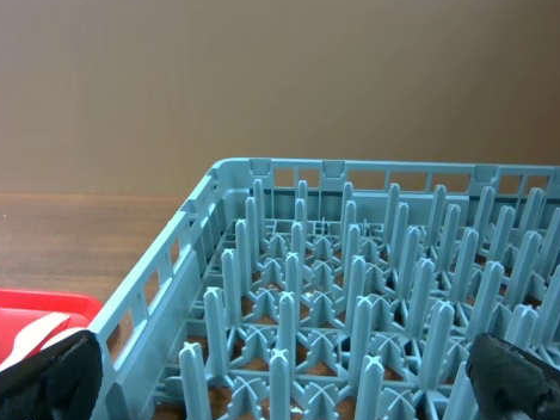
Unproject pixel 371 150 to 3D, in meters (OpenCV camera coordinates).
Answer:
(0.143, -0.092, 0.599)

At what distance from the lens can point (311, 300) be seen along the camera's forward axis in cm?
37.7

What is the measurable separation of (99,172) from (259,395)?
1.637 ft

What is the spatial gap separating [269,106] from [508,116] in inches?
13.89

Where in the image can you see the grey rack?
(408, 270)

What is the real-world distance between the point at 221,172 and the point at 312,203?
4.80 inches

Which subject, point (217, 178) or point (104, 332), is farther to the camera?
point (217, 178)

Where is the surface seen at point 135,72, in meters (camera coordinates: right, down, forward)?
(-0.213, -0.204, 0.572)

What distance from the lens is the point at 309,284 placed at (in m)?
0.408

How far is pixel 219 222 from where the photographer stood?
0.477 meters

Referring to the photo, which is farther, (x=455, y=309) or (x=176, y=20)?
(x=176, y=20)

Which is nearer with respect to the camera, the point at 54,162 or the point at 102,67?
the point at 102,67

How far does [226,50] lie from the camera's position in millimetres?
551

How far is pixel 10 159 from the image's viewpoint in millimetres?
647

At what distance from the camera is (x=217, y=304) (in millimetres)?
277

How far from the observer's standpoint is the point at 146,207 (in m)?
0.613

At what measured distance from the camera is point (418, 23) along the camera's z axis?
1.700 feet

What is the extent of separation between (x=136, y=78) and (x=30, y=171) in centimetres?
25.8
